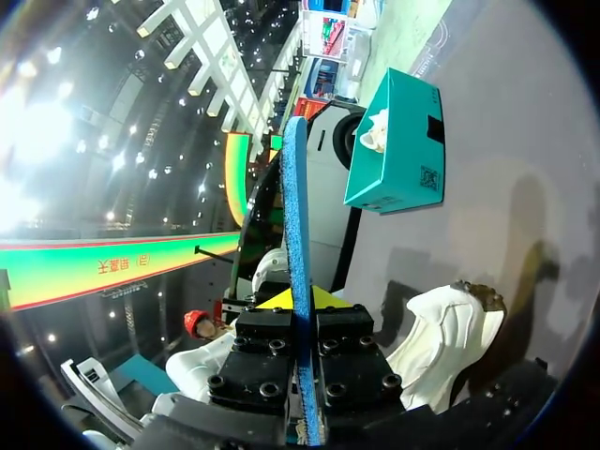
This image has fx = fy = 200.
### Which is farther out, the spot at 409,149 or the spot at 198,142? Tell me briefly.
My answer is the spot at 198,142.

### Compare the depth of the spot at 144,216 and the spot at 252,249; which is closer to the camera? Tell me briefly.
The spot at 252,249, it seems.

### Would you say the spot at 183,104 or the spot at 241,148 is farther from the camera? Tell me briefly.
It would be the spot at 241,148.

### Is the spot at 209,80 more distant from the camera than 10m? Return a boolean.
False

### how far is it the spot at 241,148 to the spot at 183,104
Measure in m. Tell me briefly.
Straight line: 2.73m.

